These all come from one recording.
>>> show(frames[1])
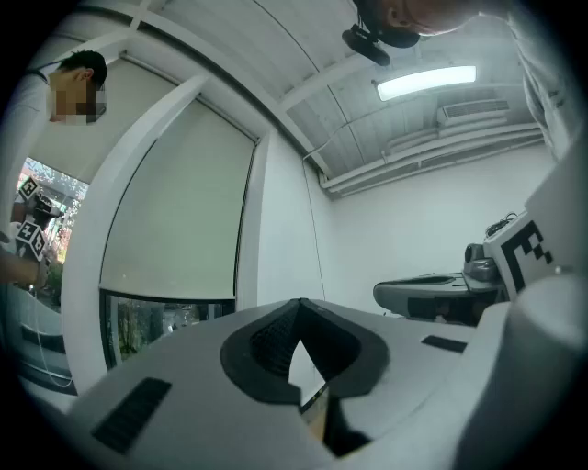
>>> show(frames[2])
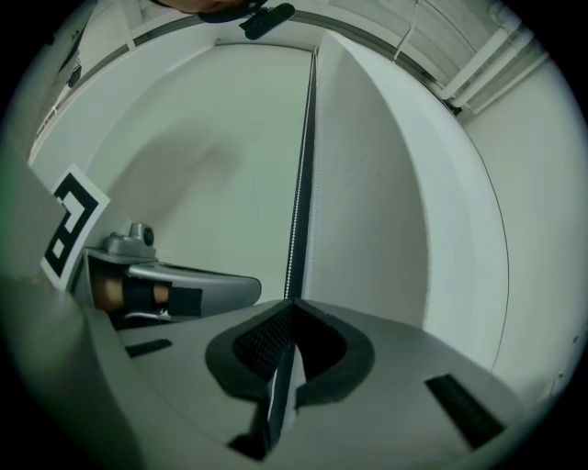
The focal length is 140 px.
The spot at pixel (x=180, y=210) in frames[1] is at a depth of 0.63m.
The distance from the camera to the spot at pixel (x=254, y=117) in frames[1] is 1.07m.
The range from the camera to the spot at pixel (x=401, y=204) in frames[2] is 0.07m.
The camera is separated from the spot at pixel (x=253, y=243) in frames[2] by 0.23m.
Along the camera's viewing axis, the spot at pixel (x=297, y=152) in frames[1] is 1.61m out.
